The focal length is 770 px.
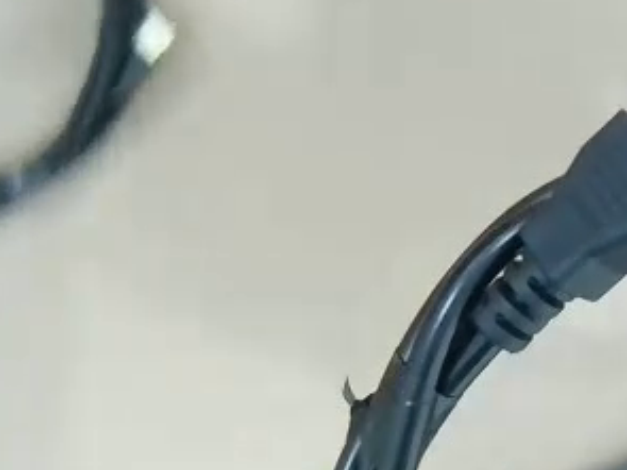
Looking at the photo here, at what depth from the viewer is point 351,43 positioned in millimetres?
272

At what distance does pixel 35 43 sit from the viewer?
0.280 m

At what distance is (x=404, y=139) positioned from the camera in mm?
284

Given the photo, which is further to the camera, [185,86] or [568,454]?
[568,454]

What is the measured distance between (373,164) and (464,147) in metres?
0.034

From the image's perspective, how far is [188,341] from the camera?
1.059ft

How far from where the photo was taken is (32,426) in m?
0.346

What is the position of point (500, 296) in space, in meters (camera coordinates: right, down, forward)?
(0.029, 0.010, 0.120)

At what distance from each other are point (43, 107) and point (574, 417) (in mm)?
259

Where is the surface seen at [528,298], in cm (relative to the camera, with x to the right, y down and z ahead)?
(3.4, 1.0, 11.9)

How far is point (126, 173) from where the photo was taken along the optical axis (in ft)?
0.974

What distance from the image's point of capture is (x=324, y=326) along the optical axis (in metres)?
0.315

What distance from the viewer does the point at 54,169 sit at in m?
0.286

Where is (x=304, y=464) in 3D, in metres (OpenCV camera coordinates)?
(-0.005, 0.104, 0.343)

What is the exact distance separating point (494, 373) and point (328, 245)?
0.090m

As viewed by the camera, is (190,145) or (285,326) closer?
(190,145)

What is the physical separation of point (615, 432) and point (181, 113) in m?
0.233

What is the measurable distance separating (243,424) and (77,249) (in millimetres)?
105

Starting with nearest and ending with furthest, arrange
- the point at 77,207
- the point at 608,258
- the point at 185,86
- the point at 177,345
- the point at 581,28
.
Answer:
the point at 608,258
the point at 581,28
the point at 185,86
the point at 77,207
the point at 177,345

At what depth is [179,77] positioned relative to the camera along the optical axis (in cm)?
28.2

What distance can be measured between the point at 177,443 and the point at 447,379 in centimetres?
24.3

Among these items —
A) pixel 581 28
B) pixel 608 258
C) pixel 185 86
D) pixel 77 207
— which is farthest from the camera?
pixel 77 207

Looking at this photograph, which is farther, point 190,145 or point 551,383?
point 551,383
